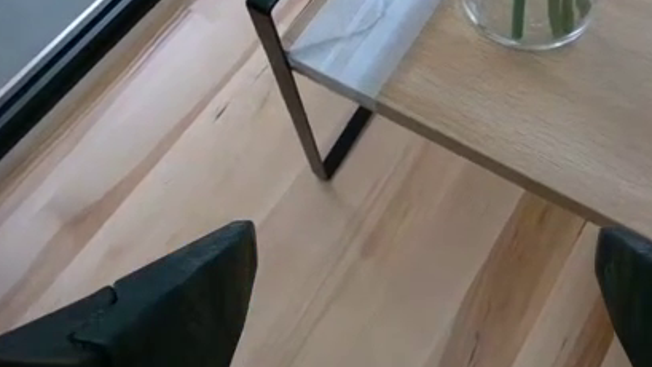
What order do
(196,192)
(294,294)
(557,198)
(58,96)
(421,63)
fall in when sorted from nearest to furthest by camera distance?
1. (557,198)
2. (421,63)
3. (294,294)
4. (196,192)
5. (58,96)

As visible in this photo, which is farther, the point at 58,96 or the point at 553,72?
the point at 58,96

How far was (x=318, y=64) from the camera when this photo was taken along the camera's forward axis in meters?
0.21

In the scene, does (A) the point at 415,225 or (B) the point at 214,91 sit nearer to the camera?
(A) the point at 415,225

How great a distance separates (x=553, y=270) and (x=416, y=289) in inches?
3.46

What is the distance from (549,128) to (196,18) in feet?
1.02

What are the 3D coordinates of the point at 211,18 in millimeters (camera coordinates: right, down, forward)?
(-89, -130, 413)

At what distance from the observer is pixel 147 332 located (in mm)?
70

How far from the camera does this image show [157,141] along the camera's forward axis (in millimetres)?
381

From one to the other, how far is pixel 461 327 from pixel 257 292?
0.13m

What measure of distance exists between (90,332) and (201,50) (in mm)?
364

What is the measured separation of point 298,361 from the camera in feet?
1.04

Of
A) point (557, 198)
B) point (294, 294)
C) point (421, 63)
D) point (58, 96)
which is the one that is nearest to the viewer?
point (557, 198)

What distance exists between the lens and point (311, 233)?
34.3cm

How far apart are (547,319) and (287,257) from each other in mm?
167

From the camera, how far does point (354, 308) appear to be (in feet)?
1.06

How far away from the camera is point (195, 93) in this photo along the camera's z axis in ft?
1.28

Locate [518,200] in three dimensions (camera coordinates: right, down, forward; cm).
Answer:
(12.9, 1.1, 33.3)

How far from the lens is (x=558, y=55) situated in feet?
0.67

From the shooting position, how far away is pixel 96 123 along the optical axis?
1.285 feet

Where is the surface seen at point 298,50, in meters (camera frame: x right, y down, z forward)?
(-0.011, -0.056, 0.218)

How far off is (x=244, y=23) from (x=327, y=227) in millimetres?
179

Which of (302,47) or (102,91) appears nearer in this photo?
(302,47)
